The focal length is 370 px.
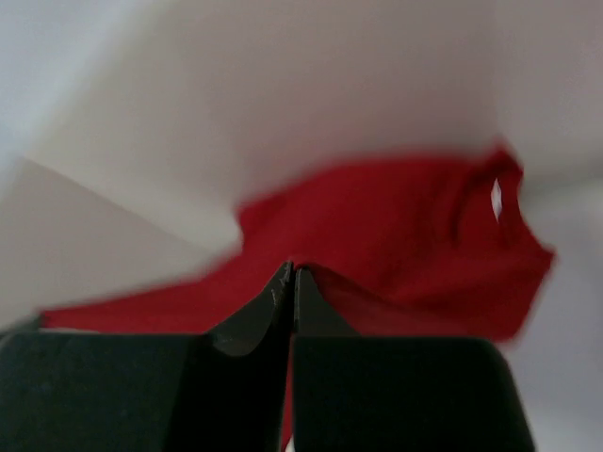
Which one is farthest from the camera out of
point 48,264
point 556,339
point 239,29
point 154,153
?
point 48,264

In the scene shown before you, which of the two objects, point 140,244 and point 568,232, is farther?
point 140,244

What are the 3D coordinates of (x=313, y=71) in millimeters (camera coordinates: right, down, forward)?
(4, -187, 453)

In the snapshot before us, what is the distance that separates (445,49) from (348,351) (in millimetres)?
449

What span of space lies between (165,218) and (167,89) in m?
0.468

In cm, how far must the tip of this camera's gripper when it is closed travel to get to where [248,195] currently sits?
62.4

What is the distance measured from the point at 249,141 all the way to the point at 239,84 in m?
0.121

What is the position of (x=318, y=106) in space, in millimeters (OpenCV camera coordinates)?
(12, -159, 506)

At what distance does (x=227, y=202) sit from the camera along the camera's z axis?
79.4 cm

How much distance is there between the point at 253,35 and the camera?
16.38 inches

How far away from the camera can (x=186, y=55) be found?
0.452m

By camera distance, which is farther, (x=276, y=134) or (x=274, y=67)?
(x=276, y=134)

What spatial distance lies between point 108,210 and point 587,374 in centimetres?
92.6

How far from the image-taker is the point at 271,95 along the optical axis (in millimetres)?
497

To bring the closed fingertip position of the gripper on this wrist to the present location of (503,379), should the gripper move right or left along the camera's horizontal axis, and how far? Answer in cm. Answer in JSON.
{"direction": "right", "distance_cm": 2.3}

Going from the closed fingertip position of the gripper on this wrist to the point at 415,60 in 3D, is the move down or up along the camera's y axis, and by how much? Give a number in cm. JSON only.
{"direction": "up", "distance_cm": 20.6}

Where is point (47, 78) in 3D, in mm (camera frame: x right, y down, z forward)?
(-378, -209, 527)

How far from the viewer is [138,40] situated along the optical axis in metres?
0.444

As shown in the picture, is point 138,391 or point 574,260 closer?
point 138,391

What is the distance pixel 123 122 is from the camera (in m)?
0.587

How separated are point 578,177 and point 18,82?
842 mm

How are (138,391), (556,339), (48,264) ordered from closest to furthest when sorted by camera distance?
1. (138,391)
2. (556,339)
3. (48,264)

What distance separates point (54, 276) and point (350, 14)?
0.743 metres

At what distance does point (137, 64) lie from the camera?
476mm

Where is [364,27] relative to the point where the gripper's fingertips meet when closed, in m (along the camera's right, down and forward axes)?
(0.064, -0.228, 0.243)

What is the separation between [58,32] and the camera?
45.7 centimetres

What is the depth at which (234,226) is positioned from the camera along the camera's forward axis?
90.0 centimetres
